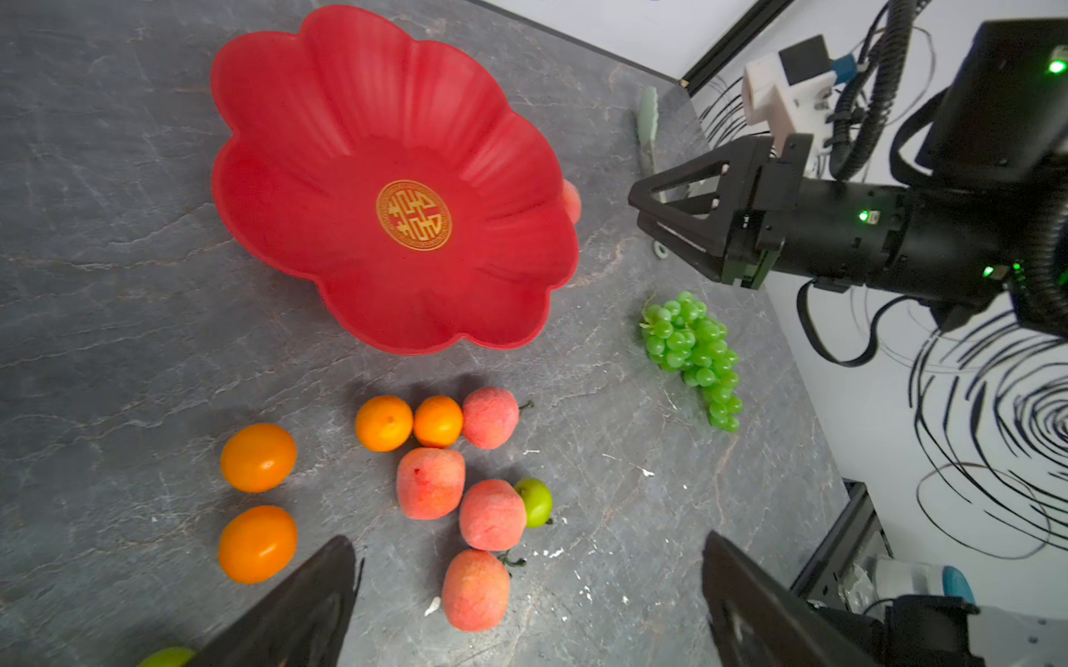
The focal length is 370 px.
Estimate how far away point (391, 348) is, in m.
0.215
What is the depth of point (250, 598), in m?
0.191
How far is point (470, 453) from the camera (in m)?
0.276
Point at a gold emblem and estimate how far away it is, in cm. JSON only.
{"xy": [413, 212], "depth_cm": 30.2}
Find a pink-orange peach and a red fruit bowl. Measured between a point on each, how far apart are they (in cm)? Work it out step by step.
Pink-orange peach: at (431, 471), depth ≈ 22.2 cm
Red fruit bowl: at (387, 182), depth ≈ 29.7 cm
Gap in the image plane ≈ 19.8 cm
Depth gap = 29.7 - 22.2 = 7.5 cm
Distance = sqrt(gap in the image plane^2 + depth gap^2) = sqrt(19.8^2 + 7.5^2) = 21.2 cm
